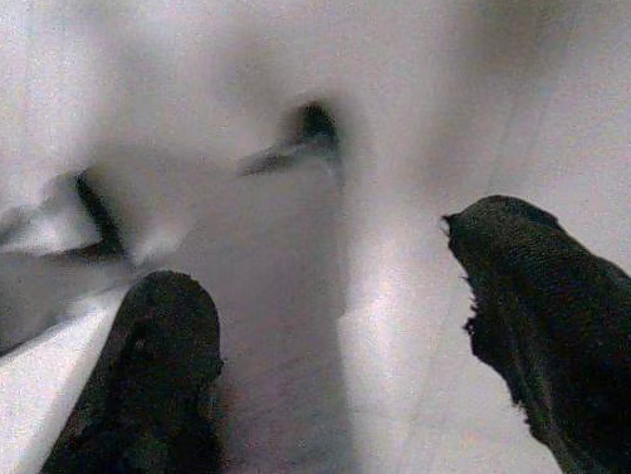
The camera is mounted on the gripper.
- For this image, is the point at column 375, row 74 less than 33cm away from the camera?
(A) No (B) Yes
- (A)
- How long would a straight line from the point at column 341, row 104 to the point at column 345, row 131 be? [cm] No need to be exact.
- 3cm.
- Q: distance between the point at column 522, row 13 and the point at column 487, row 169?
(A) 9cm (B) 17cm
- (B)
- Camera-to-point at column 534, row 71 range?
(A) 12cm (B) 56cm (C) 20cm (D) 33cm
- (B)
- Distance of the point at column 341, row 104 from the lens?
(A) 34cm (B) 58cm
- (B)
